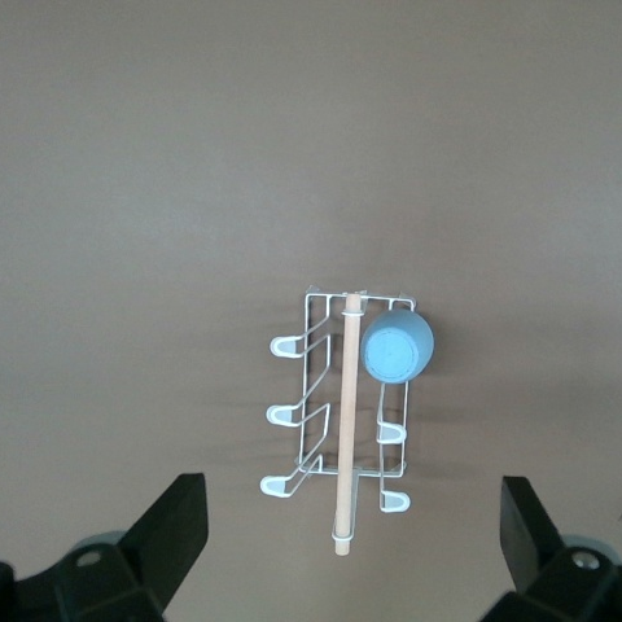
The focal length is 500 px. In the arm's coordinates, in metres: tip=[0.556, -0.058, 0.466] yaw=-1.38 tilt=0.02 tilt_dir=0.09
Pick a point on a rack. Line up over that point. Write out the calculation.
Rack: pixel (390, 434)
Where the gripper would land: (374, 361)
Gap right in the picture ≈ 0.014 m
Gap up in the picture ≈ -0.072 m
Picture right, in the arm's axes = (cos(yaw), sin(yaw)) = (cos(-1.38), sin(-1.38)) = (0.190, -0.982)
Picture up, in the arm's axes = (-sin(yaw), cos(yaw)) = (0.982, 0.190)
Move = gap right × picture right + gap up × picture up = 0.014 × (0.190, -0.982) + (-0.072) × (0.982, 0.190) = (-0.068, -0.027) m
Goal = tip + move = (0.556, -0.058) + (-0.068, -0.027) = (0.488, -0.085) m
Distance to move = √((-0.068)² + (-0.027)²) = 0.073 m
Lined up already (within 0.02 m)? 0.073 ≥ 0.02, so no
